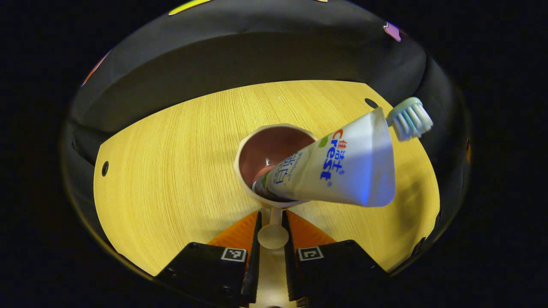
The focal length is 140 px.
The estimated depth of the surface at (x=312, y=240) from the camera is 8.1 centimeters.
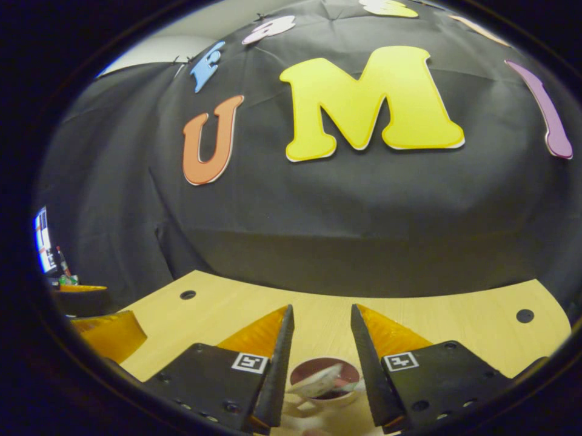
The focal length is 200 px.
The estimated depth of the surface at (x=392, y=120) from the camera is 25.1 centimeters.
